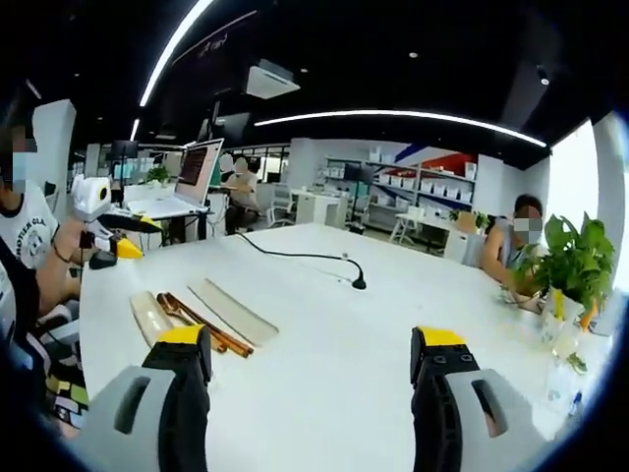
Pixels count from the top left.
Depth to pixel (x=401, y=168), please.
Answer: 465.3cm
Tell me the distance from the viewpoint to pixel (x=368, y=120).
Answer: 440.1cm
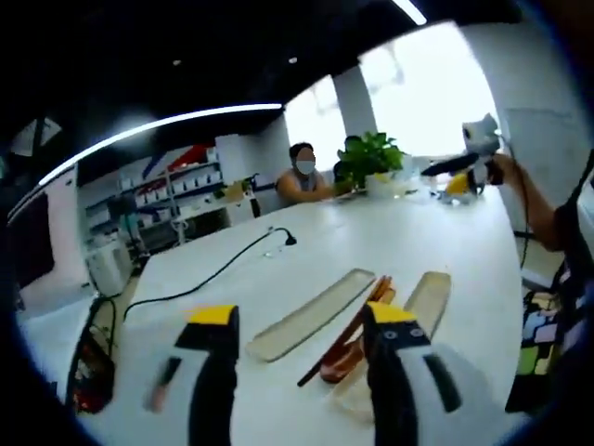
Depth to pixel (x=231, y=347), please.
Answer: 7.0cm
Tell me the distance from the viewpoint to the wooden spoon at (x=338, y=358).
Answer: 17.1cm
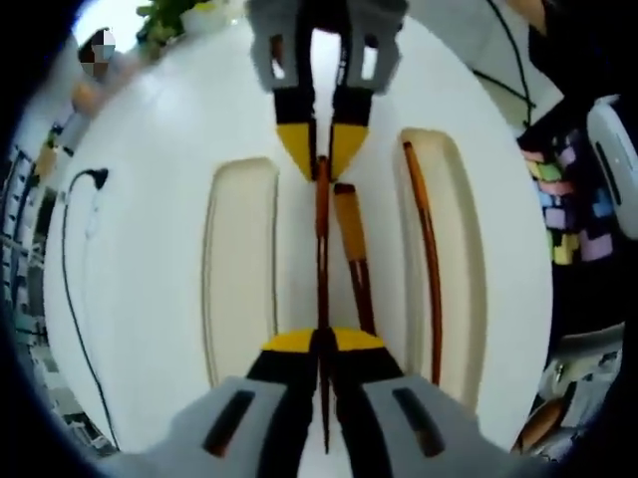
Depth to the thin brown chopstick at (x=322, y=249), please.
Answer: 13.2cm
Tell me the distance from the viewpoint to the cream cutlery case at (x=239, y=179).
Answer: 15.5cm
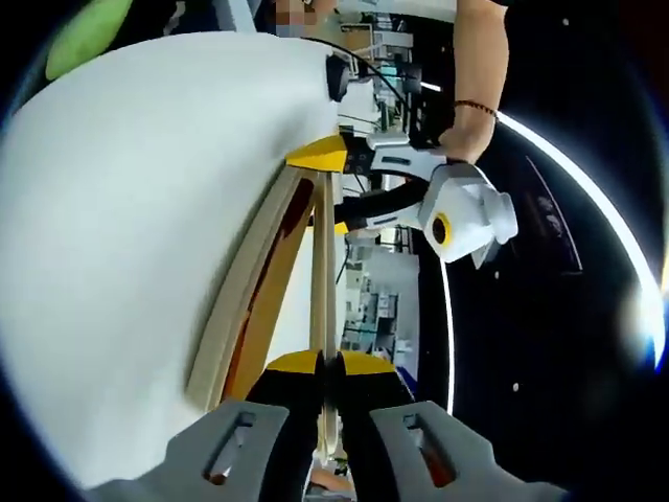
Depth to pixel (x=266, y=287), please.
Answer: 14.6cm
Tell me the distance from the viewpoint to pixel (x=207, y=197).
Answer: 10.5cm
